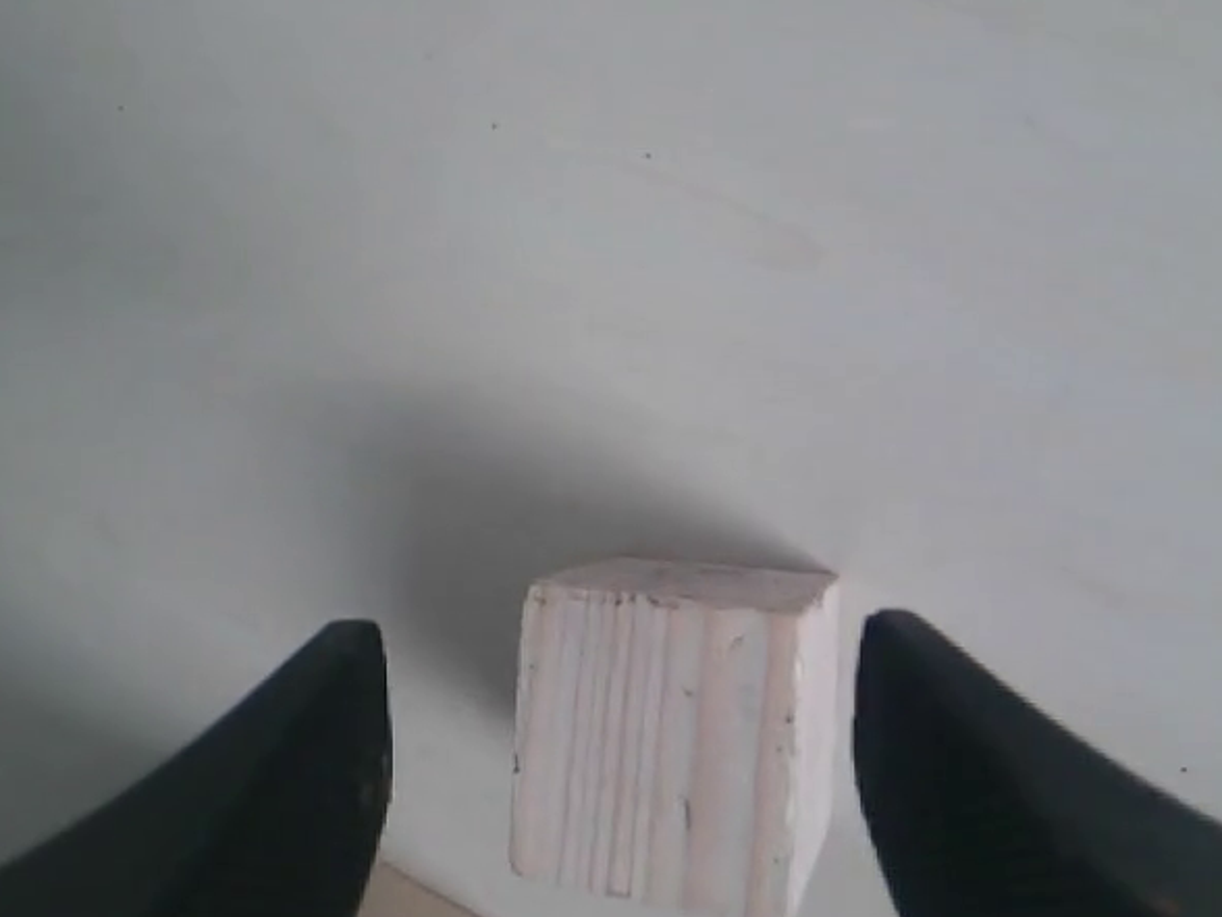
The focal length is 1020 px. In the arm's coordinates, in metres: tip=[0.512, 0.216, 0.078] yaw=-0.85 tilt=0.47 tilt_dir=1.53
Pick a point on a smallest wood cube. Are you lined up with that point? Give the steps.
Smallest wood cube: at (676, 701)
Spot straight below the gripper: (731, 593)
Gap right in the image ≈ -0.007 m
Gap up in the image ≈ -0.017 m
Image right, in the arm's axes = (cos(yaw), sin(yaw)) = (cos(-0.85), sin(-0.85)) = (0.660, -0.751)
Image up, in the arm's axes = (-sin(yaw), cos(yaw)) = (0.751, 0.660)
Move = gap right × image right + gap up × image up = -0.007 × (0.660, -0.751) + (-0.017) × (0.751, 0.660) = (-0.017, -0.006) m
Goal = tip + move = (0.512, 0.216) + (-0.017, -0.006) = (0.495, 0.210) m
Length of the move = √((-0.017)² + (-0.006)²) = 0.018 m
Lined up (within 0.02 m)? 0.018 < 0.02, so yes
